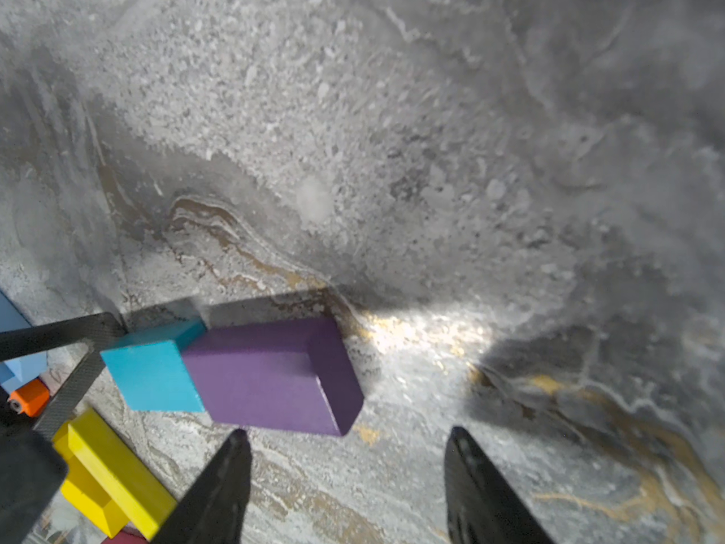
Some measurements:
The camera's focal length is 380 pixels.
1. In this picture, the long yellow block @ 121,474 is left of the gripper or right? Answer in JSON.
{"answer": "left"}
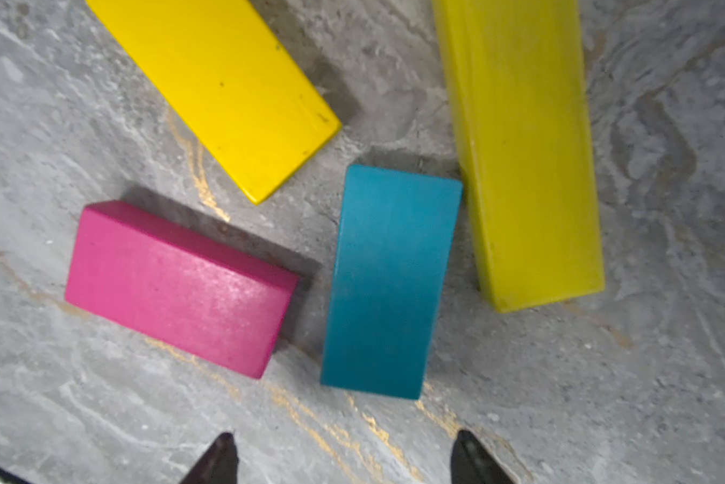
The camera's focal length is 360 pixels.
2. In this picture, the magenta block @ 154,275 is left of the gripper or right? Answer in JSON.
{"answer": "left"}
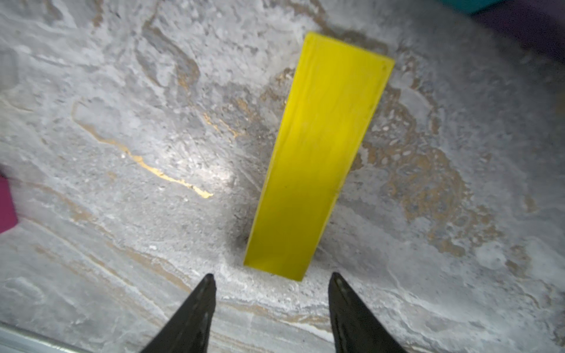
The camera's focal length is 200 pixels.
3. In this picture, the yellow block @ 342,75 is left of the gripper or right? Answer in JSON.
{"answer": "right"}
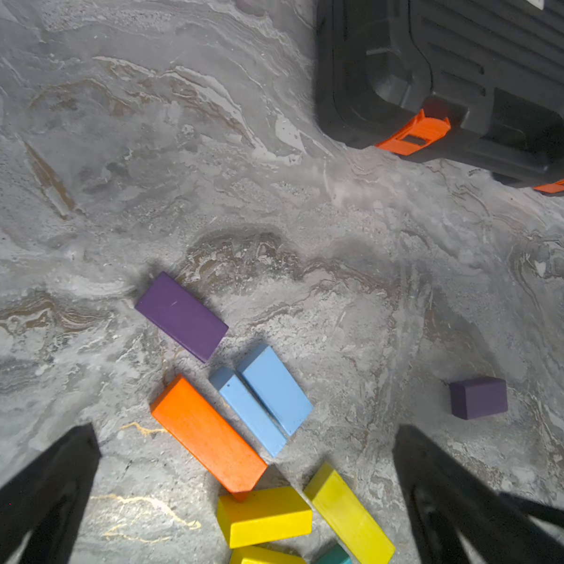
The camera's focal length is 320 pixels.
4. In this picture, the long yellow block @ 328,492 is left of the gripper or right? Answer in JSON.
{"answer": "right"}
